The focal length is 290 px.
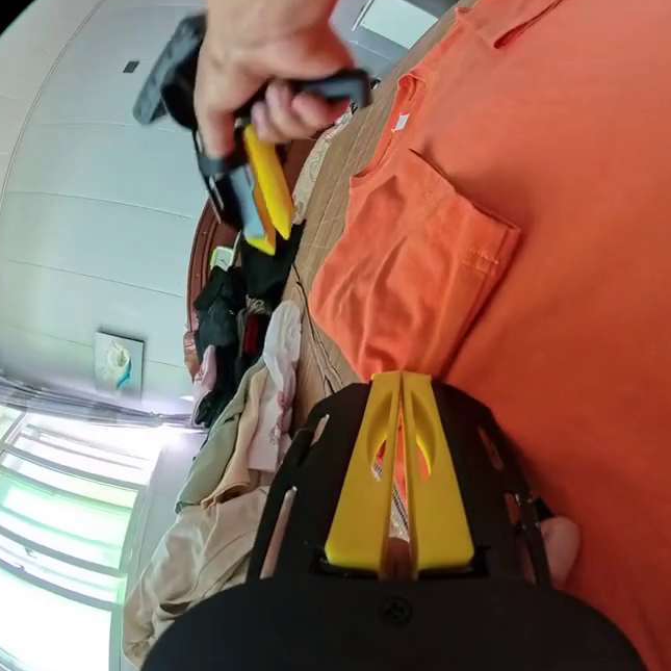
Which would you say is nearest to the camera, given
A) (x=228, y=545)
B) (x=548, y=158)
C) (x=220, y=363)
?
(x=548, y=158)

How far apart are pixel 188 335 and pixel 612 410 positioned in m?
2.88

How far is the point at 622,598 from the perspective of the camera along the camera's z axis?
0.129 ft

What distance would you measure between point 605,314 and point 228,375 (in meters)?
1.62

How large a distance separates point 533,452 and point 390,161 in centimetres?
50.5

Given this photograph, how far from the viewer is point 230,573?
368 millimetres

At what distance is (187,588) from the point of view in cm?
36.2

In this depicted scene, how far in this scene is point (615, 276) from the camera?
0.293ft

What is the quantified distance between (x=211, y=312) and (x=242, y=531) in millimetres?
1608

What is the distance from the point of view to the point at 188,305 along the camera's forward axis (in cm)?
243.5

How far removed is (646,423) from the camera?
6.1 cm

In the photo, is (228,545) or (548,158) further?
(228,545)

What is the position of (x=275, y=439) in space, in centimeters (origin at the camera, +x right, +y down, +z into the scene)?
(-12.2, 19.4, 54.8)

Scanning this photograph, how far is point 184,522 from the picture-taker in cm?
42.4

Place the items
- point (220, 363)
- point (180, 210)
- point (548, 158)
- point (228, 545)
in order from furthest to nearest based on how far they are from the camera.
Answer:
point (180, 210) > point (220, 363) > point (228, 545) > point (548, 158)

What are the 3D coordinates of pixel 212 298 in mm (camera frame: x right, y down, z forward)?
(-797, -257, 1870)

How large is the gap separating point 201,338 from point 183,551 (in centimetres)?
157.4

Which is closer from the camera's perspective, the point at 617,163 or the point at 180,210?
the point at 617,163

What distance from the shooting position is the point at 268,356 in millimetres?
735

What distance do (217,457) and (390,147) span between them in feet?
2.27

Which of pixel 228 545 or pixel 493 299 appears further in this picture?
pixel 228 545

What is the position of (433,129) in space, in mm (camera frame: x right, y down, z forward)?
(111, -278, 330)

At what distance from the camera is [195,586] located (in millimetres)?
365
